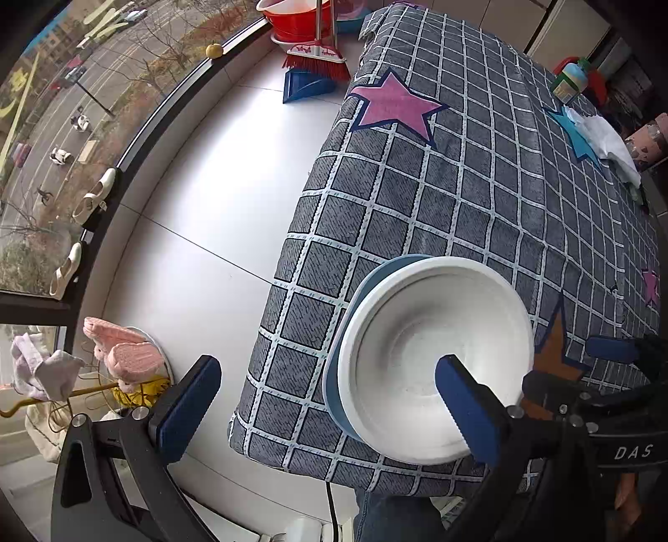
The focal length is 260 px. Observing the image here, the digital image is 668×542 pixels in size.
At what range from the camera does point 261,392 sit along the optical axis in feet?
0.633

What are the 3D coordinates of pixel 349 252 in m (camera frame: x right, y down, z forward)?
(0.015, -0.023, 0.202)

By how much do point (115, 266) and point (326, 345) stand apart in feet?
3.434

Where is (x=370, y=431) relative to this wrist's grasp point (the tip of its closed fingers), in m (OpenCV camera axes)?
(0.025, 0.057, 0.006)

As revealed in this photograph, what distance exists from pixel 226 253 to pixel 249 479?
2.768 feet

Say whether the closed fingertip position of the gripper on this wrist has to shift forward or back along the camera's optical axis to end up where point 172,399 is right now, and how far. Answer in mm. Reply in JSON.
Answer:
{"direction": "back", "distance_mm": 59}

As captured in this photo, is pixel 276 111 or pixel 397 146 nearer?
pixel 397 146

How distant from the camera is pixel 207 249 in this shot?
0.823 metres

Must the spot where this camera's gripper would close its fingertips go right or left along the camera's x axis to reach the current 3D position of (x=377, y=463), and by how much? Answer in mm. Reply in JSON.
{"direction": "right", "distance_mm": 42}

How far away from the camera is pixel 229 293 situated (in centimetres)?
79.6

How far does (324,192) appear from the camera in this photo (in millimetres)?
208

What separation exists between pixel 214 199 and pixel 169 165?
315mm

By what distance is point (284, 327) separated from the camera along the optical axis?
0.197 metres

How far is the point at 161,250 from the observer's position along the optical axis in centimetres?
83.4

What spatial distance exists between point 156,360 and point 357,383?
85.3cm

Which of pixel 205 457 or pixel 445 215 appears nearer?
pixel 445 215

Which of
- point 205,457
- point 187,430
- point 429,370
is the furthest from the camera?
point 205,457

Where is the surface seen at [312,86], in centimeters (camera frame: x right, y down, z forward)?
(-7.5, -81.4, 83.5)

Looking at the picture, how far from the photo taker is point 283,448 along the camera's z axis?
0.186m

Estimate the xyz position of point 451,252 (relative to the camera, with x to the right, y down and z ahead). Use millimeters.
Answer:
(106, -26, 204)

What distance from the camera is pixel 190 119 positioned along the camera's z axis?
78.7 centimetres

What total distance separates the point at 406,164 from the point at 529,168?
165 mm

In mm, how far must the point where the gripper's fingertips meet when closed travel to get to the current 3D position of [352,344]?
18

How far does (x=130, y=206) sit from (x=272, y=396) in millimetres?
979

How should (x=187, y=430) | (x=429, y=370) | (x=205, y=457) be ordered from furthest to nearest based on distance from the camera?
1. (x=205, y=457)
2. (x=429, y=370)
3. (x=187, y=430)

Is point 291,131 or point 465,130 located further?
point 291,131

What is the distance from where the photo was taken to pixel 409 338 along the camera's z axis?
0.183m
